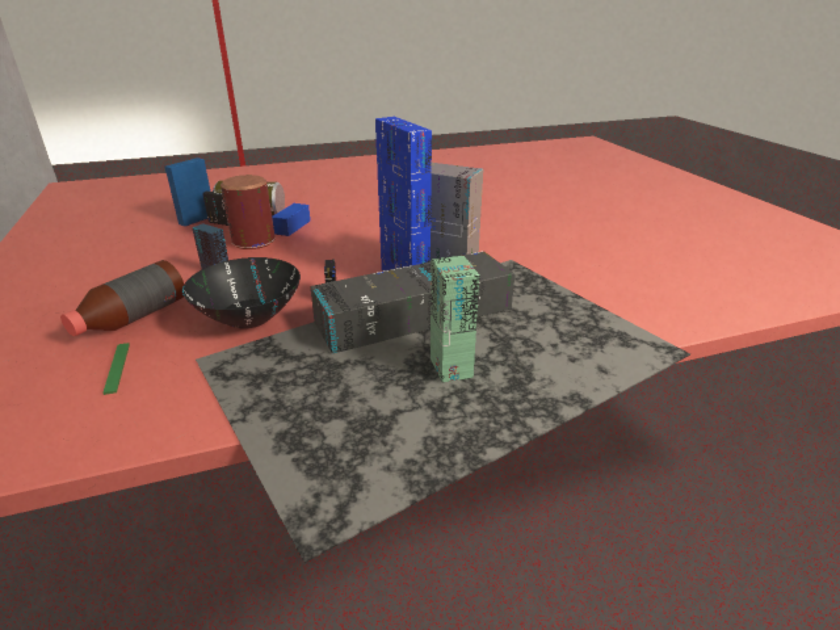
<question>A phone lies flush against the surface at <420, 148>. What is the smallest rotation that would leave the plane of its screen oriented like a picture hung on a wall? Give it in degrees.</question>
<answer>0</answer>
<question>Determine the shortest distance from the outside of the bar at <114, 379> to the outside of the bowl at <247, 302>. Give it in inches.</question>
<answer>3.5</answer>
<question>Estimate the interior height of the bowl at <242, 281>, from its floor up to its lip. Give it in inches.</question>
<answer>1.9</answer>
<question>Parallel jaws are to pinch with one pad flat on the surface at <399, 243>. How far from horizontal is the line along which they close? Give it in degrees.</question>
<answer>0</answer>
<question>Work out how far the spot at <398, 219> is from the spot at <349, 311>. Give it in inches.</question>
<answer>7.1</answer>
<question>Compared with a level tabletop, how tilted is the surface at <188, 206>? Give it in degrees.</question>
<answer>90</answer>
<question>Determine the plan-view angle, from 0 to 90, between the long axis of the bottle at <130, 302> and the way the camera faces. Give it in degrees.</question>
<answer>33</answer>
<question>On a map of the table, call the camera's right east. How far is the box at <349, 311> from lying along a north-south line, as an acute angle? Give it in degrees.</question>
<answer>65</answer>
